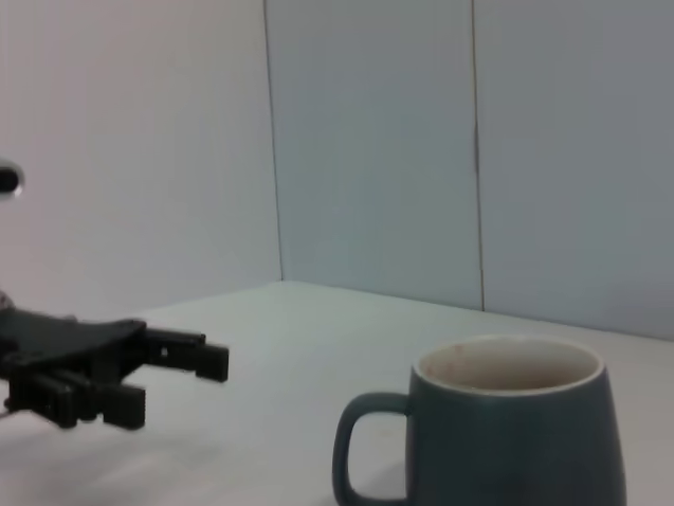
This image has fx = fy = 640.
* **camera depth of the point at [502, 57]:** 666 mm
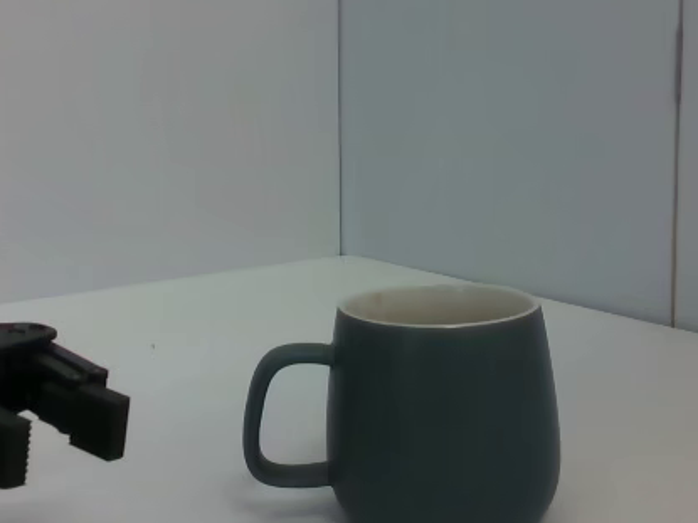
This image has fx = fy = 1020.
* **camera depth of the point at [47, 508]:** 432 mm
